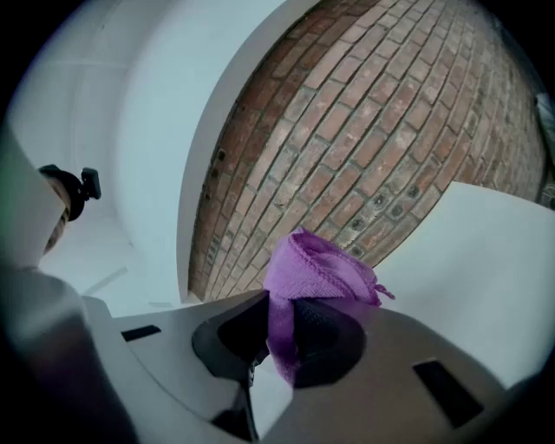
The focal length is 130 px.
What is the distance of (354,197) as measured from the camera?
0.341m

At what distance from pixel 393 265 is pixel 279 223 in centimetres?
38.9

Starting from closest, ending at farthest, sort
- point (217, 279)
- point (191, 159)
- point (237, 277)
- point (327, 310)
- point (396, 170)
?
point (327, 310), point (396, 170), point (191, 159), point (237, 277), point (217, 279)

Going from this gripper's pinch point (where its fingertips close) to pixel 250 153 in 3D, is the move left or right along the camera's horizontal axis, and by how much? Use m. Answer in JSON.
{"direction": "left", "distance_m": 0.097}

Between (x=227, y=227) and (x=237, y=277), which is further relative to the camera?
(x=237, y=277)

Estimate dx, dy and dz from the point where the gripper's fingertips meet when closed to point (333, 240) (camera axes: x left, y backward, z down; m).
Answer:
(-0.176, -0.297, 0.002)

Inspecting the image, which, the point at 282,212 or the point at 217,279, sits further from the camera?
the point at 217,279

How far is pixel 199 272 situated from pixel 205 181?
0.647 metres

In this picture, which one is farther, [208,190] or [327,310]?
[208,190]

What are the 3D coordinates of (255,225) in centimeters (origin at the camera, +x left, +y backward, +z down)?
(9.8, -49.4, 0.9)

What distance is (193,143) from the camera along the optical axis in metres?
0.303

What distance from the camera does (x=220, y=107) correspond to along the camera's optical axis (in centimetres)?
28.4

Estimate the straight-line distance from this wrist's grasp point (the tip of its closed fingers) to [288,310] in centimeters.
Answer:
2.5

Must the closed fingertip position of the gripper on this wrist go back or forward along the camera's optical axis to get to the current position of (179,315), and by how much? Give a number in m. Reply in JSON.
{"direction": "back", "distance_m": 0.059}

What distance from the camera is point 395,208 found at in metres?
0.304

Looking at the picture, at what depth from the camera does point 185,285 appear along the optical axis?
0.827 meters

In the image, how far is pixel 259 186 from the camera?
43.4cm

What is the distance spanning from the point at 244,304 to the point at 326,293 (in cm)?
5.6

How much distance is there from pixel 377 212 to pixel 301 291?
0.368 meters

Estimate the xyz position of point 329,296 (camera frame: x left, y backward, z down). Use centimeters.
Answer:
(-3.3, -8.1, 5.0)

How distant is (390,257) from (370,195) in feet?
0.684

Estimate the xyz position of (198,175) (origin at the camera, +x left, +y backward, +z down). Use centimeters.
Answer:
(29.2, -40.2, -17.0)

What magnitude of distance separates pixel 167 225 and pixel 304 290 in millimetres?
649

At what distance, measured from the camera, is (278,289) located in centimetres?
9.1

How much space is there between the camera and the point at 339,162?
0.326 meters

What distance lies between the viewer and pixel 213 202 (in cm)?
53.1

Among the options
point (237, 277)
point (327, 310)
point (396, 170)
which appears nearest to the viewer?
point (327, 310)
